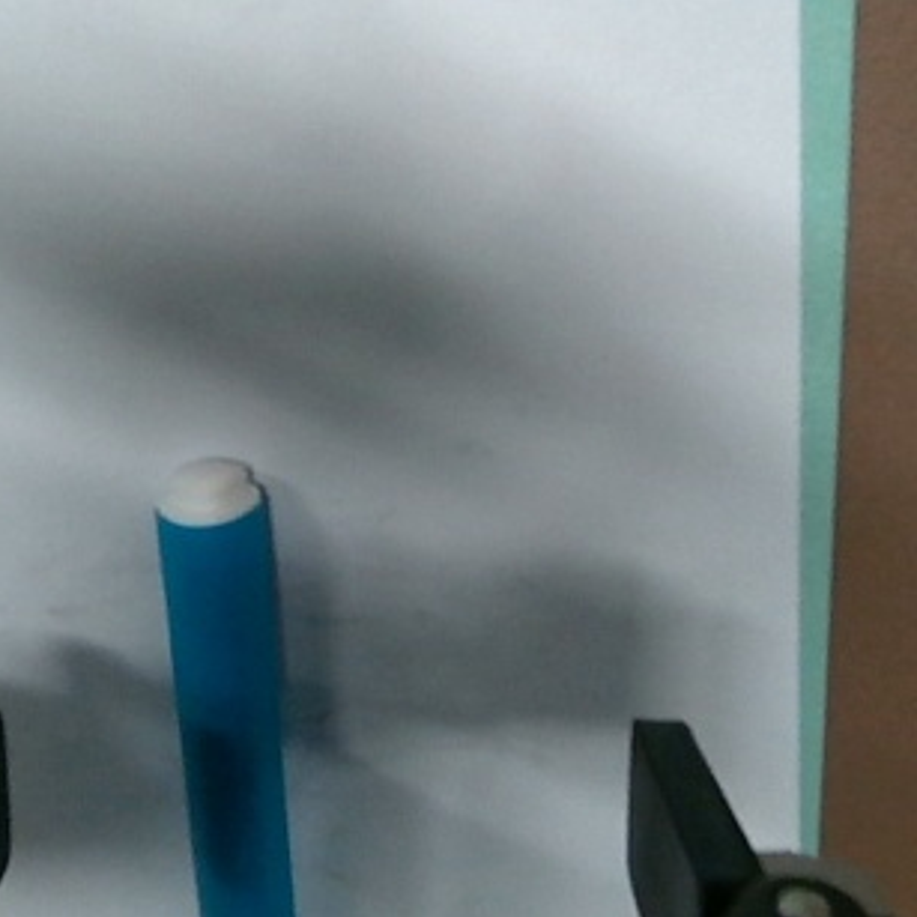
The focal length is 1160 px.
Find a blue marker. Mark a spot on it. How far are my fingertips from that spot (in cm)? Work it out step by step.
Where the fingertips would meet: at (328, 757), depth ≈ 16.4 cm
Blue marker: at (213, 512), depth ≈ 16.9 cm
Forward = object depth - fingertip depth = 16.9 - 16.4 = 0.5 cm
Right of the fingertips ≈ -1.7 cm
Down from the fingertips ≈ -3.4 cm
Distance = √(forward² + right² + down²) = √(0.5² + (-1.7)² + (-3.4)²) = 3.8 cm
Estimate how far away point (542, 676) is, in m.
0.188
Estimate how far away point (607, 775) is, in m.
0.192
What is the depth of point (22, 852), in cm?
19.1
